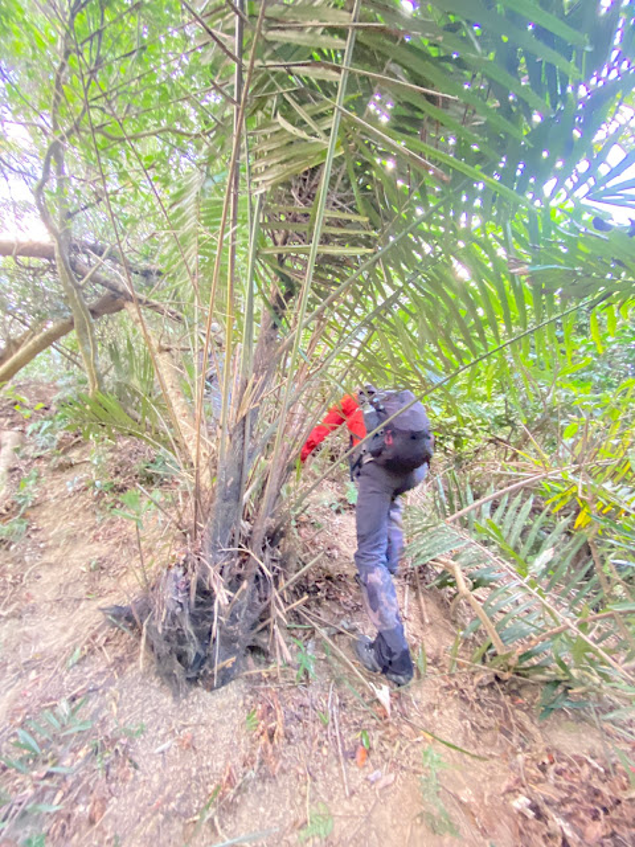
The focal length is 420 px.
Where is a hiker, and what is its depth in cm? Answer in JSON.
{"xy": [380, 507], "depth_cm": 221.6}
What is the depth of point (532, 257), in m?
1.275
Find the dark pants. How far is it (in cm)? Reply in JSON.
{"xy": [384, 555], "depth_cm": 220.7}
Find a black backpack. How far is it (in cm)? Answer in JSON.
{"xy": [398, 432], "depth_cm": 209.9}
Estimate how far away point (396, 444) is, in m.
2.107
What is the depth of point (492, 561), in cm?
186.1
